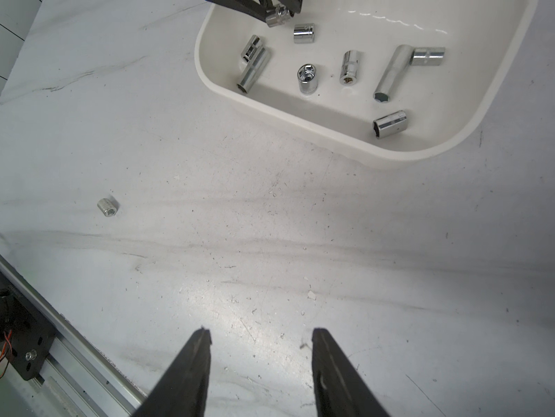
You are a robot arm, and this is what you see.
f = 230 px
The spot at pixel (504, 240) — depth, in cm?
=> 20.6
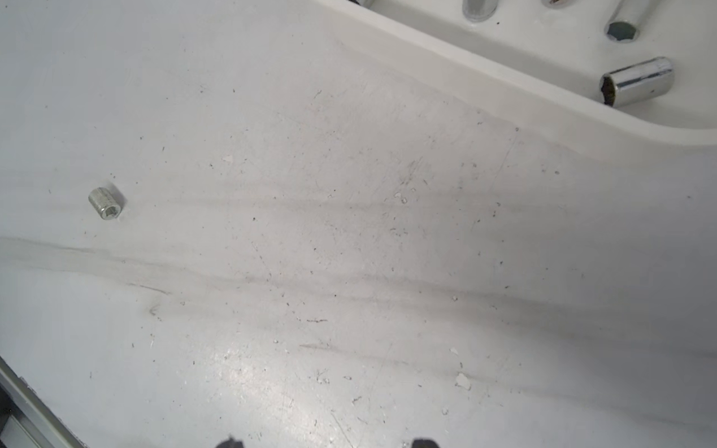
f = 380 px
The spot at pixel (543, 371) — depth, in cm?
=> 20.5
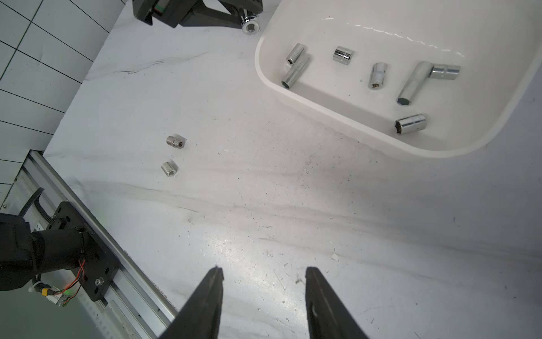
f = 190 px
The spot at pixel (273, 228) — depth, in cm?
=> 25.8
